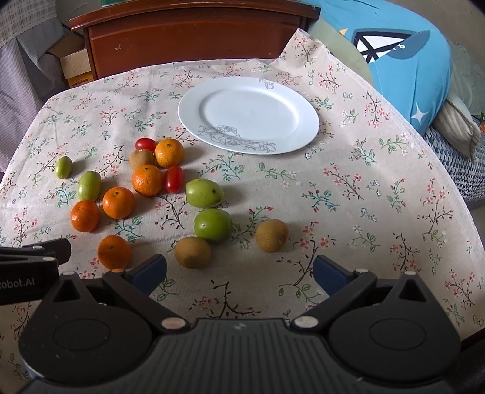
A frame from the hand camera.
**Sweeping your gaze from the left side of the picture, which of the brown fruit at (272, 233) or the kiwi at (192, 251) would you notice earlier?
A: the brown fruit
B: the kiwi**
B: the kiwi

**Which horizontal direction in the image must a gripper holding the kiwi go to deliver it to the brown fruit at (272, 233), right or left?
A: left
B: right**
B: right

